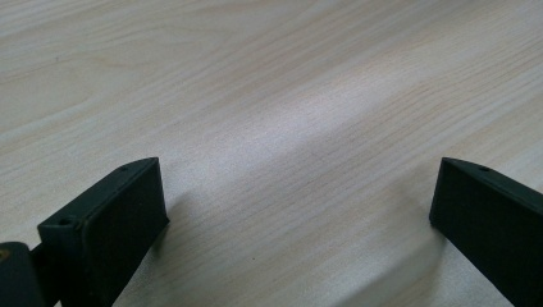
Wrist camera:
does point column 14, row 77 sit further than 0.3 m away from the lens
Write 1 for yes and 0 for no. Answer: 0
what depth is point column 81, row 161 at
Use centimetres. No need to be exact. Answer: About 11 cm.
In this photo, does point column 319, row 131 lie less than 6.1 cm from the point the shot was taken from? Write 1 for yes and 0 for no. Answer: 0
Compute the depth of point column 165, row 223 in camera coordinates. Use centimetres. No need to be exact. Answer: About 10 cm.
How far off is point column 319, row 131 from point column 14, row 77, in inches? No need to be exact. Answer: About 6 in.
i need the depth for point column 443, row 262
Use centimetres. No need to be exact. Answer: About 9 cm.
